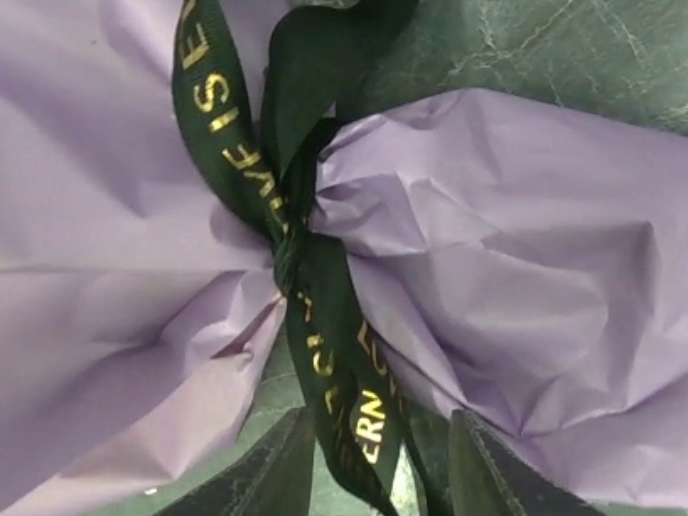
In image coordinates, is the black ribbon at <322, 48> located right or left of the thin purple paper at <574, 275>? Answer: Left.
Within the camera frame, is the thin purple paper at <574, 275> situated up or down from the black ribbon at <322, 48>? Answer: Down.
Looking at this image, if the gripper moves 3 inches forward, will the fingertips travel beyond the thin purple paper at <574, 275>? Answer: Yes.
